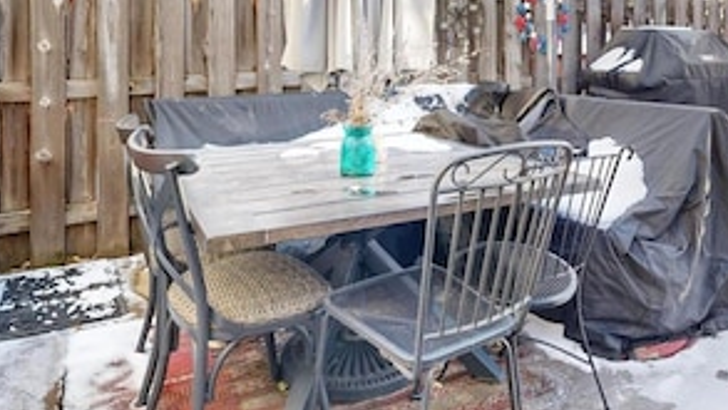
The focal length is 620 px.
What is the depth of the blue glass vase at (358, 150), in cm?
227.9
